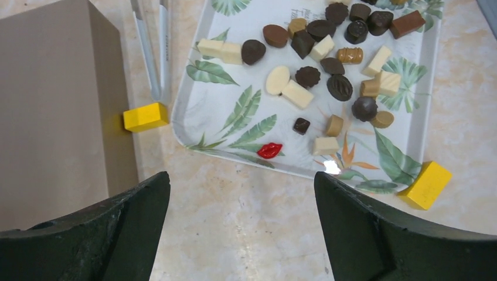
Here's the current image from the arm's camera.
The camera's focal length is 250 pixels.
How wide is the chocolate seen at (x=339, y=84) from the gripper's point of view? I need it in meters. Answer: 0.035 meters.
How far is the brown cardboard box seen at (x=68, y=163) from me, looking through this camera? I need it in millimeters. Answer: 285 millimeters.
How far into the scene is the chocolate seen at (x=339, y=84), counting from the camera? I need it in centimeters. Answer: 31.1 centimeters.
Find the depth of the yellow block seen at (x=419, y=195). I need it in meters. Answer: 0.272 meters.
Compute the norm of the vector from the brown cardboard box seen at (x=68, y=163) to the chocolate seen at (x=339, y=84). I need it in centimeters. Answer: 33.1 centimeters.
